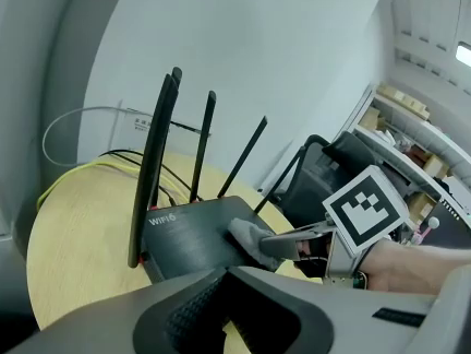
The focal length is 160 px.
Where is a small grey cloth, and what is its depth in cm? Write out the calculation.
Position in the image: (246, 233)
Endpoints: (247, 252), (268, 231)
Size in pixels = sqrt((268 - 247)**2 + (252 - 231)**2) = 30 px
Physical size ~ 4.8 cm
Depth = focal length * physical size / size in pixels = 160 * 4.8 / 30 = 25.6 cm
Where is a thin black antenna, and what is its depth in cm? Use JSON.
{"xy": [264, 122], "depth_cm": 29.4}
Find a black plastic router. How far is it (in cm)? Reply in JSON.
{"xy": [177, 240], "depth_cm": 20.6}
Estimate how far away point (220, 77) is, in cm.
46.5
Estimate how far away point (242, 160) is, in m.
0.331
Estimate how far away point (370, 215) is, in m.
0.128
